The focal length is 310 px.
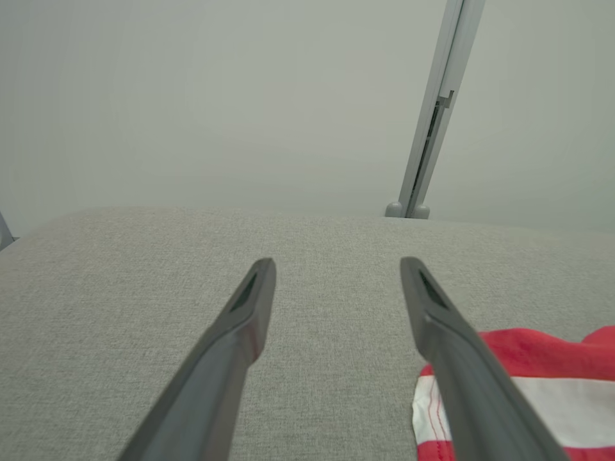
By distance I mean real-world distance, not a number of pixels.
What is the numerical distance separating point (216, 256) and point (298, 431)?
19.0 centimetres

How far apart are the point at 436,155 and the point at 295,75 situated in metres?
0.35

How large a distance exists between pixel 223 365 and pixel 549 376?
0.605ft

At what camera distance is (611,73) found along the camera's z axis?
59.2 cm

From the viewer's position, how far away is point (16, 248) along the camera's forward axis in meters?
0.34

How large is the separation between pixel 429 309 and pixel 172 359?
0.20m

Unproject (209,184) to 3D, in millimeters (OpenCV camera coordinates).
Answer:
(-217, -104, 748)

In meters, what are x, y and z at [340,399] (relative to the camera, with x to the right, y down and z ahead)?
(0.021, 0.107, 0.191)

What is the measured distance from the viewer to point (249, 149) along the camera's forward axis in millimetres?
706

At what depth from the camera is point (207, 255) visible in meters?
0.32

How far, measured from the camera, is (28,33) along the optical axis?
1.973 ft

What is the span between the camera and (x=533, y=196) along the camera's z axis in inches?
29.30

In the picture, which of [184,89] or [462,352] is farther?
[184,89]

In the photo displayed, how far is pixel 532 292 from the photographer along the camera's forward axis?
0.28m

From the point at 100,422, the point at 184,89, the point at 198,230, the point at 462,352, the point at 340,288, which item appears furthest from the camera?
the point at 184,89

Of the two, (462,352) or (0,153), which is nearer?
(462,352)

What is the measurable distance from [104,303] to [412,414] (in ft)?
0.81

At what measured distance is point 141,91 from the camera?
2.140ft

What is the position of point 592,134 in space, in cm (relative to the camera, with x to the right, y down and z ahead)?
(67.3, -23.1, 65.7)

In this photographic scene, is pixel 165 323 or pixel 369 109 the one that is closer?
pixel 165 323

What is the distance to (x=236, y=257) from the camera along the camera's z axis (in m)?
0.32

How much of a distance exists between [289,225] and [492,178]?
1.958ft

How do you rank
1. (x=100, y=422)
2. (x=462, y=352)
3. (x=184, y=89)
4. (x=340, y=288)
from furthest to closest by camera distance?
(x=184, y=89)
(x=340, y=288)
(x=100, y=422)
(x=462, y=352)
